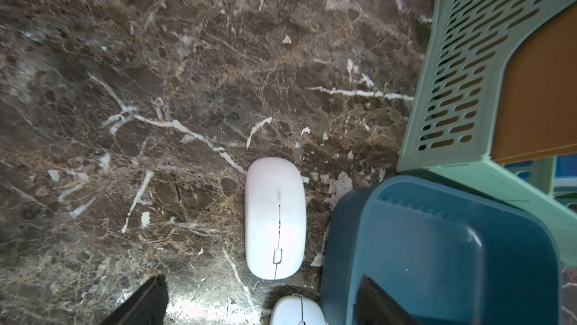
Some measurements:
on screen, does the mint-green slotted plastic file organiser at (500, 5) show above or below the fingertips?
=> above
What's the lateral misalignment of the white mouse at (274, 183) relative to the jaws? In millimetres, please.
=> right 13 millimetres
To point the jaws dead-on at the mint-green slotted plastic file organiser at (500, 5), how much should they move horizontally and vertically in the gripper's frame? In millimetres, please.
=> right 253 millimetres / up 125 millimetres
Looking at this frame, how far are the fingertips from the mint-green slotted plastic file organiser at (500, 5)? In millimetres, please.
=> about 352 millimetres
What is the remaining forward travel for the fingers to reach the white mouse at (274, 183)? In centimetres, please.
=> about 11.3 centimetres
